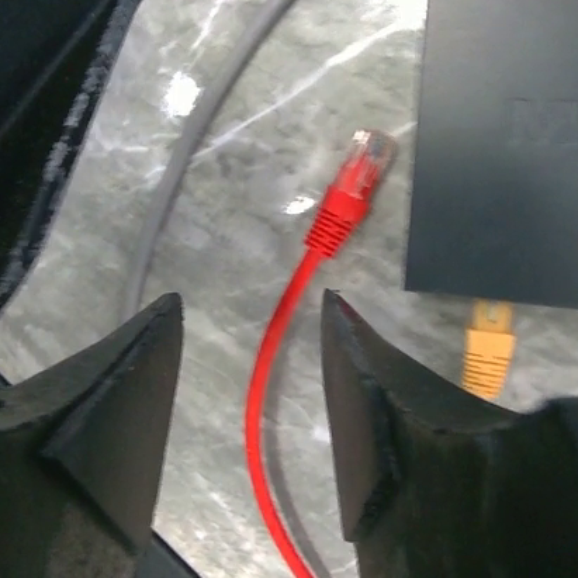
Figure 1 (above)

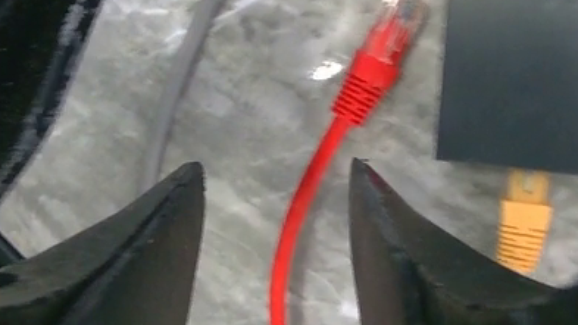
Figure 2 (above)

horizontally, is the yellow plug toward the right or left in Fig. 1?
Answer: right
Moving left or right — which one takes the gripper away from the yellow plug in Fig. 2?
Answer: left
